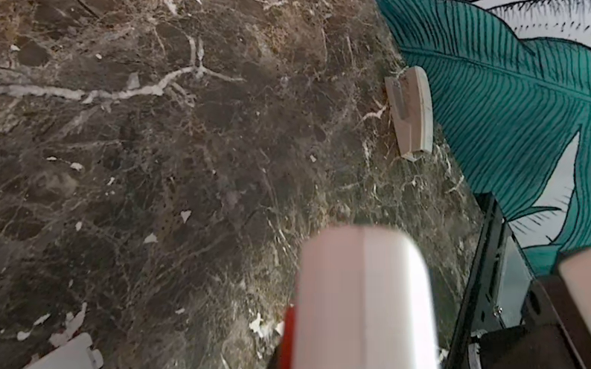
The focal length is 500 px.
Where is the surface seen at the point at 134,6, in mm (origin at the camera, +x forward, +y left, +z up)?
(335, 107, 113)

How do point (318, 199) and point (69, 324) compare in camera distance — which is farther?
point (318, 199)

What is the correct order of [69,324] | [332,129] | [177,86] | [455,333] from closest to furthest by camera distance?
[69,324]
[177,86]
[332,129]
[455,333]

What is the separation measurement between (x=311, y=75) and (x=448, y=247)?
261 millimetres

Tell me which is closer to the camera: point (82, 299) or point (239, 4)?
point (82, 299)

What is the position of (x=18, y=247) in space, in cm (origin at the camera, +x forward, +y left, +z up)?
(24.8, 12.2, -2.3)

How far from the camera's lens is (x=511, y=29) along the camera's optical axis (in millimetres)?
667

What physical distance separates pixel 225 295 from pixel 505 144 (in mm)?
559

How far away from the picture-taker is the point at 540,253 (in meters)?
0.786

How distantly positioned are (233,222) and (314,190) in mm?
99

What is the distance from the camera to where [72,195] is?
0.272 metres

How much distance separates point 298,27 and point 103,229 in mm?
284

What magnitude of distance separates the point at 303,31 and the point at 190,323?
293 millimetres

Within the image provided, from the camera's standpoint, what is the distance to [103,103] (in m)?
0.299

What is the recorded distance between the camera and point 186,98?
348 millimetres

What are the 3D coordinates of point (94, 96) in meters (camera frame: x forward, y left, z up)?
(0.296, 0.113, 0.049)

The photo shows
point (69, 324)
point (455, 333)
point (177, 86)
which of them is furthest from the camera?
point (455, 333)

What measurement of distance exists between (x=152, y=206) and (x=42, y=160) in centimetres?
6.3

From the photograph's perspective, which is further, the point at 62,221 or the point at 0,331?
the point at 62,221

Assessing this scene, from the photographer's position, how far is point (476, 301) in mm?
585

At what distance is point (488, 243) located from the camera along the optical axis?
0.698 meters

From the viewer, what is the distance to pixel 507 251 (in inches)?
29.00

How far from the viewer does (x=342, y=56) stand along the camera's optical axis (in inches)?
21.32
